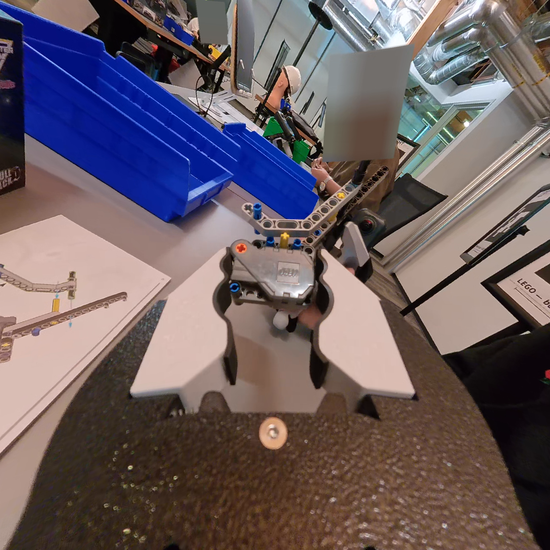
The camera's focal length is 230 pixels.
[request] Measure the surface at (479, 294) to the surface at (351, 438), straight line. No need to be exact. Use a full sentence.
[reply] The straight-line distance between the surface at (479, 294) and the surface at (351, 438) is 3.3 m.
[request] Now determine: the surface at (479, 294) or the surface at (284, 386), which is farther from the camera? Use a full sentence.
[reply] Between the surface at (479, 294) and the surface at (284, 386), the object deeper in the scene is the surface at (479, 294).
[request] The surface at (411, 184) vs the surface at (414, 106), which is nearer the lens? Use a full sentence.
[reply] Comparing the surface at (411, 184) and the surface at (414, 106), the smaller distance from the camera belongs to the surface at (411, 184).
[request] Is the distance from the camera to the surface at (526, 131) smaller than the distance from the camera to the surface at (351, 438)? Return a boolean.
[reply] false
